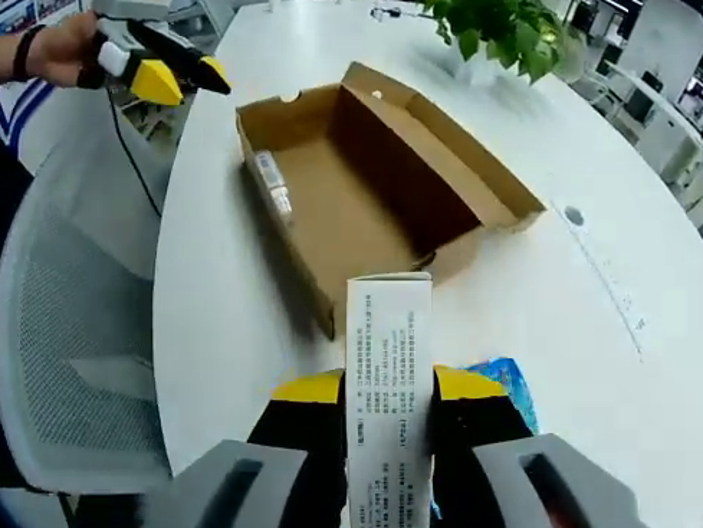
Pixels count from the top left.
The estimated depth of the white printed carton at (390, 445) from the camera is 83mm.
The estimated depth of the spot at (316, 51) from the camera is 650mm.
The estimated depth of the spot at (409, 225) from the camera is 348mm.
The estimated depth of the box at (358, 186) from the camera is 379mm.
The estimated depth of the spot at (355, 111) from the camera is 362mm.
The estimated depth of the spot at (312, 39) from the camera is 707mm.
